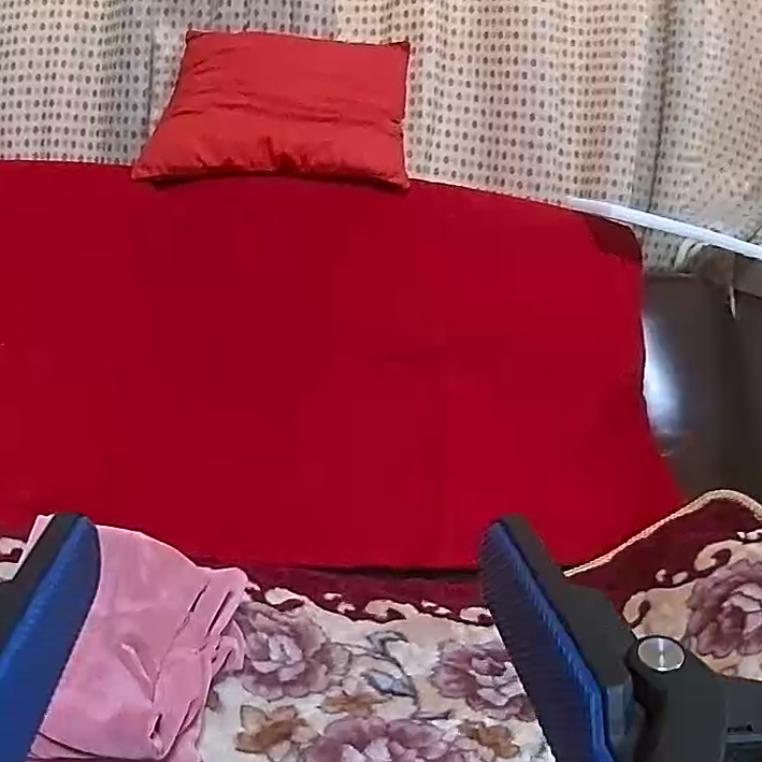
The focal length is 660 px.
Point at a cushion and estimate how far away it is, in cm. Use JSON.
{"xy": [278, 111], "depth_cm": 97.9}
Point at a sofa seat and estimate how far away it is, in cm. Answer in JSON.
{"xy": [381, 723], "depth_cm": 47.4}
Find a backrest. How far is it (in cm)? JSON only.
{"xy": [230, 358], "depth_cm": 84.8}
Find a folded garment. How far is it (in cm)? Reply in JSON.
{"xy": [133, 680], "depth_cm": 39.6}
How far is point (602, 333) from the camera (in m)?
0.863
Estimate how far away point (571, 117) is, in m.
1.075
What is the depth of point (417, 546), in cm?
74.4
